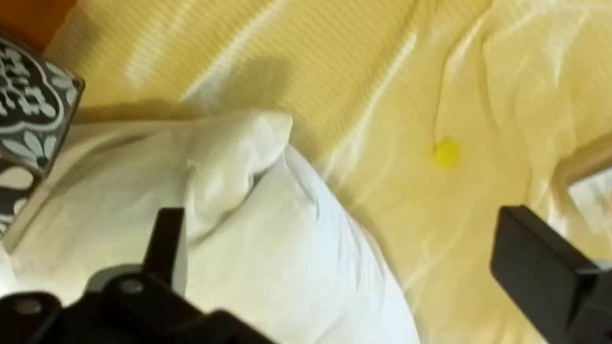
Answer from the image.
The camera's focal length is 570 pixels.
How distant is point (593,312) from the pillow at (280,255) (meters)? 0.433 meters
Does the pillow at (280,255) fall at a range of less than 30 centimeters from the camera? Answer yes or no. no
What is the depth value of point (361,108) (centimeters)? 63.4 centimeters
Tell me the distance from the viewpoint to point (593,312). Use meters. 0.107 meters
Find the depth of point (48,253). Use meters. 0.494 meters
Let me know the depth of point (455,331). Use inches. 37.9 inches
